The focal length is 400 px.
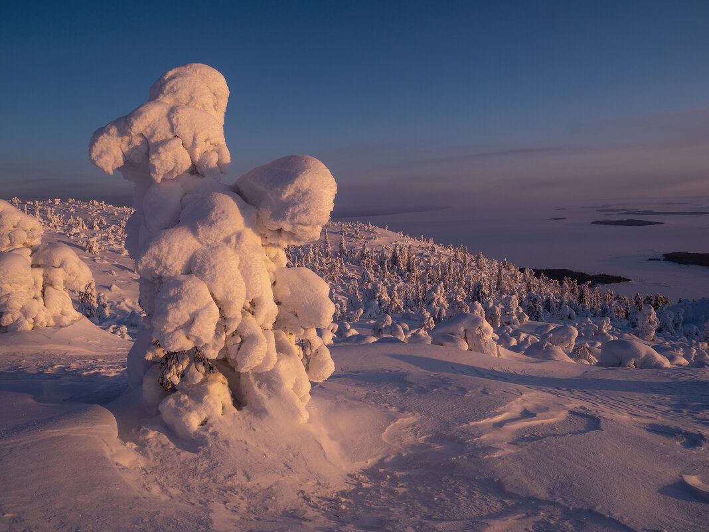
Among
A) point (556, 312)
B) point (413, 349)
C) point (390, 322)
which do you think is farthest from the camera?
point (556, 312)

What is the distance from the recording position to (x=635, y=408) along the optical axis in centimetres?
753

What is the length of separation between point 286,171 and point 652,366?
13507mm

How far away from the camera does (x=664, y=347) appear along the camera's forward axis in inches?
848

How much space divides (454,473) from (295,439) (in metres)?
2.12

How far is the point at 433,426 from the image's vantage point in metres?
6.28

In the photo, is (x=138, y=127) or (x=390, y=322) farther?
(x=390, y=322)

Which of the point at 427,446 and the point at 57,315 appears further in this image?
the point at 57,315

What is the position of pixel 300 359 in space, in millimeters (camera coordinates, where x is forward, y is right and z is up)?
(6383, -867, -1500)

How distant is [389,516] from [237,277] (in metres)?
3.34

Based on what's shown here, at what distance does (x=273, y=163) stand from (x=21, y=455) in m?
4.35

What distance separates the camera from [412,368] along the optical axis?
1010cm

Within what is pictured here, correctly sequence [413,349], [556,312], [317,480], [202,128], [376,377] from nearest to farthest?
[317,480], [202,128], [376,377], [413,349], [556,312]

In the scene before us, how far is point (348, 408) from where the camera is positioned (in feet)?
22.8

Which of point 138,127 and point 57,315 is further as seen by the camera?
point 57,315

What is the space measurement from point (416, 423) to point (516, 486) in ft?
6.67

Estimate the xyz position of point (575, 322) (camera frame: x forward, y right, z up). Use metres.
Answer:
(45.47, 25.19, -6.44)

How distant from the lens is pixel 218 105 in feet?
22.0

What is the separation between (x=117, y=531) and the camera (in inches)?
122

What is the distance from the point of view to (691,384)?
9.42m

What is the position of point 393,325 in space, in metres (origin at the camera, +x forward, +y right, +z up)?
(28.16, 2.74, -4.22)

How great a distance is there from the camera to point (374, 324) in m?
33.5

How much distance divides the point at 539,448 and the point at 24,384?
8.53 m
